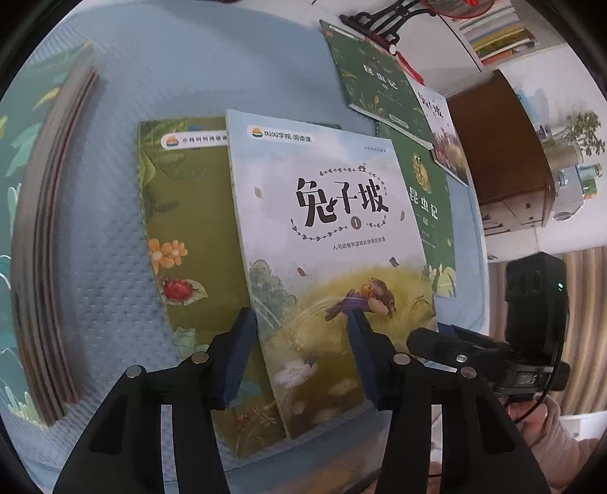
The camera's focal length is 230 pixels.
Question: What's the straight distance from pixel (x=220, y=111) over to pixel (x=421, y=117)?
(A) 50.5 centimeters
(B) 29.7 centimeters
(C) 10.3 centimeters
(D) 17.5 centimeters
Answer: (B)

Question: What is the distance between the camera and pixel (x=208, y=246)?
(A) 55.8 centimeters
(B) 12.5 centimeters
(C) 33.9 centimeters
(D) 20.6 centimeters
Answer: (B)

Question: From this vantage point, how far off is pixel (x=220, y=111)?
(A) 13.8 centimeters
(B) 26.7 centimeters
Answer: (A)

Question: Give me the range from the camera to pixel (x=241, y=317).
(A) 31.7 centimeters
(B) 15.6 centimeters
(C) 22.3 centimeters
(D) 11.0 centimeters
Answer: (D)

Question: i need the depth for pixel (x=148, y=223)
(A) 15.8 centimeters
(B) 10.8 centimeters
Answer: (B)

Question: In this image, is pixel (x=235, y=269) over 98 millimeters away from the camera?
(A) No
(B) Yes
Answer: (B)

